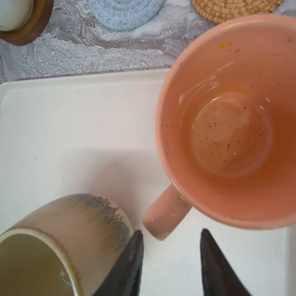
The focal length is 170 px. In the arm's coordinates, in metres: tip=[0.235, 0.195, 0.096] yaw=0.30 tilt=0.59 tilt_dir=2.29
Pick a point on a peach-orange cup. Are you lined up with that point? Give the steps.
Peach-orange cup: pixel (263, 120)
Spot straight below the gripper: (168, 239)
Error right in the picture ≈ 0.069 m
Error up in the picture ≈ 0.074 m
Picture right, in the arm's axes = (cos(yaw), sin(yaw)) = (cos(0.30), sin(0.30)) = (0.955, 0.296)
Picture up, in the arm's axes = (-sin(yaw), cos(yaw)) = (-0.296, 0.955)
Move = error right · picture right + error up · picture up = 0.069 · (0.955, 0.296) + 0.074 · (-0.296, 0.955) = (0.044, 0.091) m
Goal = tip + move = (0.235, 0.195) + (0.044, 0.091) = (0.279, 0.286) m
Distance to move = √(0.044² + 0.091²) = 0.101 m
Lined up (within 0.02 m)? 0.101 ≥ 0.02, so no
